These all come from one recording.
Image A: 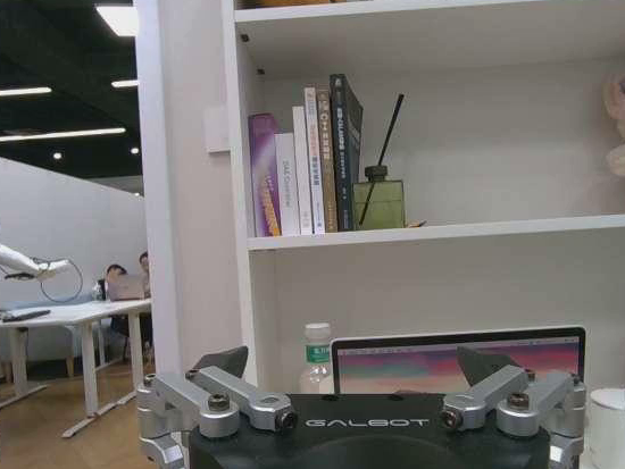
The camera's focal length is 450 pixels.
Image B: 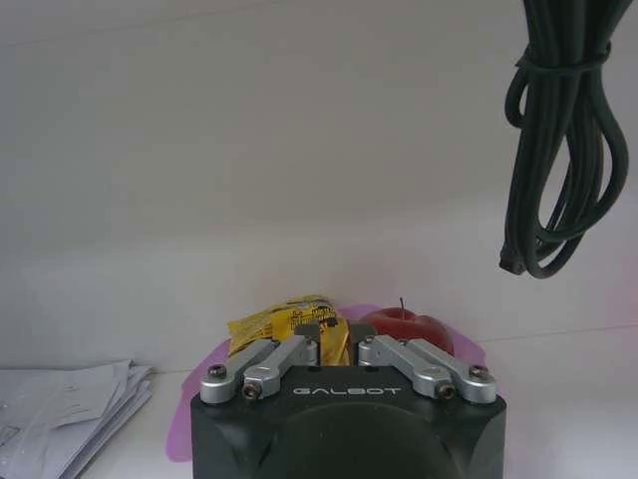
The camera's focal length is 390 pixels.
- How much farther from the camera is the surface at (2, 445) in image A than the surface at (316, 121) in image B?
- 2.32 m
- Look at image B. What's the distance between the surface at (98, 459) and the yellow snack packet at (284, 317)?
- 0.19 m
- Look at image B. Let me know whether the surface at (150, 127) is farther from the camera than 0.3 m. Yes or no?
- yes
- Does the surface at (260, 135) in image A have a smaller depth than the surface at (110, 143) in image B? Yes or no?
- no
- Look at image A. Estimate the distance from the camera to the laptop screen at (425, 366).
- 0.52 m
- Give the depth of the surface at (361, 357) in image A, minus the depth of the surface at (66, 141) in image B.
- 0.16 m
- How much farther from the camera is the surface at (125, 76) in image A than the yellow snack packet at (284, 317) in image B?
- 5.26 m
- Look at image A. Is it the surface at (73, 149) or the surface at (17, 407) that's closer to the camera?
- the surface at (17, 407)
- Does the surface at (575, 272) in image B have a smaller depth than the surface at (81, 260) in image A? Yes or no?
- yes
